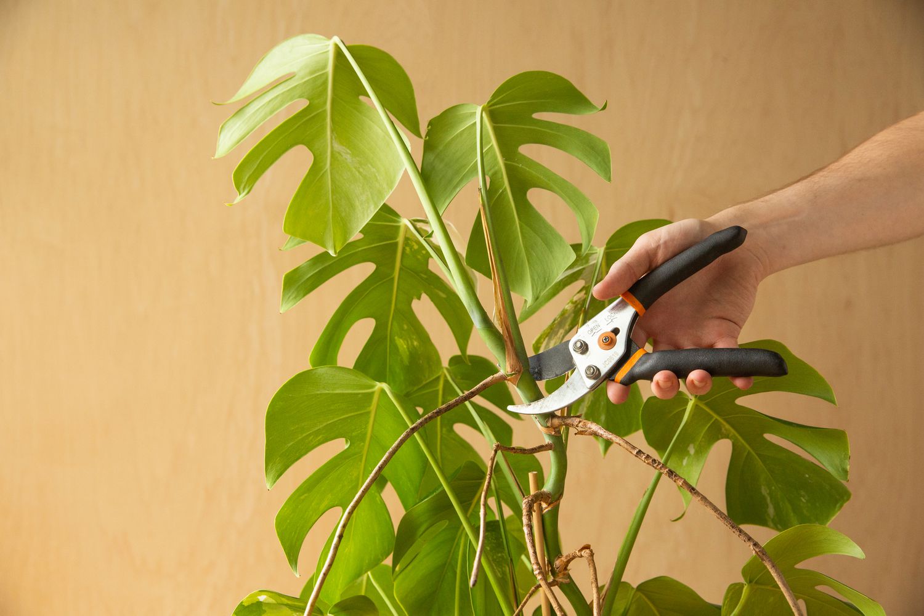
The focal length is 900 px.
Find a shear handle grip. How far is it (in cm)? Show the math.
Pixel: (708, 363)
Edges: (619, 379), (785, 361)
Apparent span = sqrt((785 - 619)**2 + (379 - 361)**2) = 167 px
True span ~ 10.5 cm
Depth = focal length * true span / apparent span = 900 * 10.5 / 167 = 56.6 cm
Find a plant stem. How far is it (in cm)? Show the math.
Pixel: (432, 219)
Edges: (336, 36), (499, 355)
Apparent span = sqrt((499 - 336)**2 + (355 - 36)**2) = 358 px
True span ~ 24.6 cm
Depth = focal length * true span / apparent span = 900 * 24.6 / 358 = 61.8 cm
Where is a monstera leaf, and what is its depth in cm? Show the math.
Pixel: (344, 472)
Edges: (329, 366), (338, 597)
Apparent span = sqrt((338 - 329)**2 + (597 - 366)**2) = 231 px
True span ~ 18.7 cm
Depth = focal length * true span / apparent span = 900 * 18.7 / 231 = 72.9 cm
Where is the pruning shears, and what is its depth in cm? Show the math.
Pixel: (632, 359)
Edges: (510, 406), (746, 235)
Apparent span = sqrt((746 - 510)**2 + (406 - 235)**2) = 291 px
True span ~ 19.4 cm
Depth = focal length * true span / apparent span = 900 * 19.4 / 291 = 60.0 cm
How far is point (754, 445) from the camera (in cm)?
79.8
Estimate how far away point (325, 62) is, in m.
0.686
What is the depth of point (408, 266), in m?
0.856
